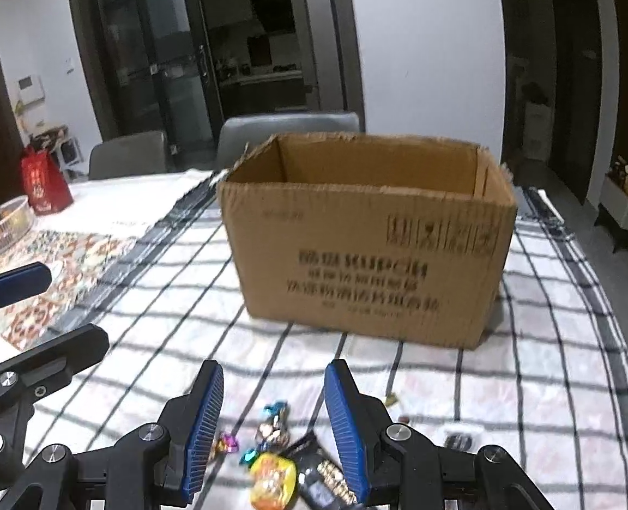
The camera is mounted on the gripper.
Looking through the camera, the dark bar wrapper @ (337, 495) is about 18.3 centimeters away.
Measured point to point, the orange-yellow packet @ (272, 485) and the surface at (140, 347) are 21.7 centimeters apart.
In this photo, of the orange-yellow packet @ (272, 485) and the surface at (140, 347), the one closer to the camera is the orange-yellow packet @ (272, 485).
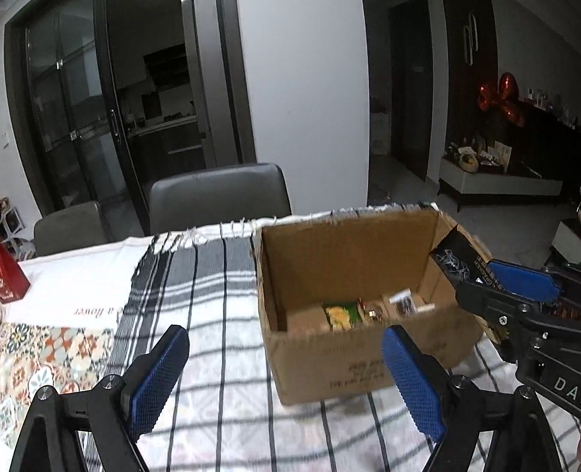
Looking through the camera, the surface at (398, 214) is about 30.0 centimeters away.
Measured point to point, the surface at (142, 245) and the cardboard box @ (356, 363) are 57.0 centimeters apart.
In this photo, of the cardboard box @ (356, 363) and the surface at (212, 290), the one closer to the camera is the cardboard box @ (356, 363).
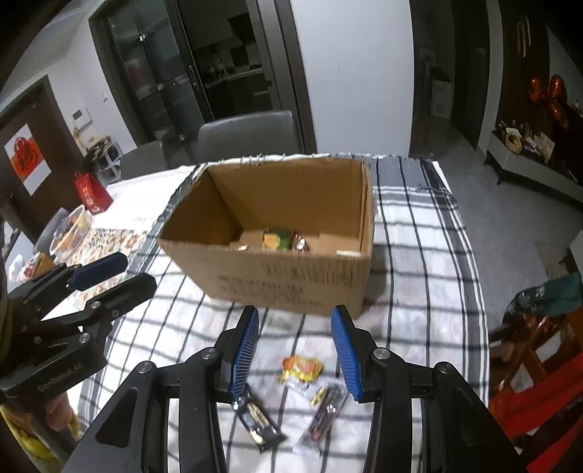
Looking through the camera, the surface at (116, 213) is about 62.7 centimeters away.
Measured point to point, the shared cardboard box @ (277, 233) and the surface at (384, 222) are 19.4 centimeters apart.
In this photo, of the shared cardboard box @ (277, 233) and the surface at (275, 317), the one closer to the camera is the surface at (275, 317).
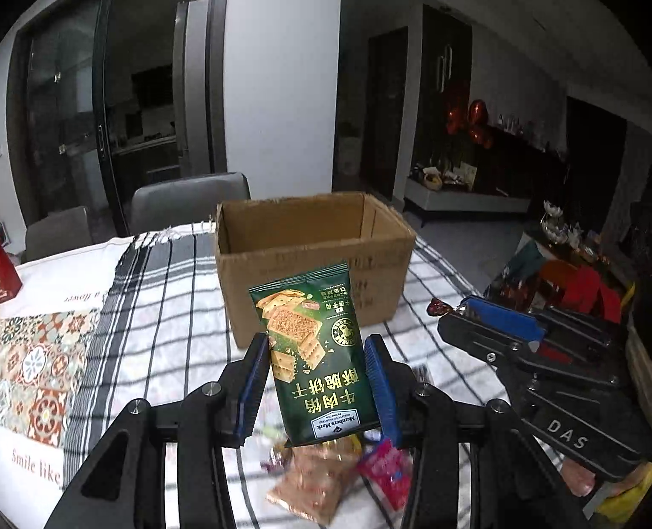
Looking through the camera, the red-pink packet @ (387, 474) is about 18.5 centimeters away.
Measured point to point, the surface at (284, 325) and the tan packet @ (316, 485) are 17.3 centimeters apart.
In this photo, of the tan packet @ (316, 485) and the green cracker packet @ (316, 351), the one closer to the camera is the green cracker packet.
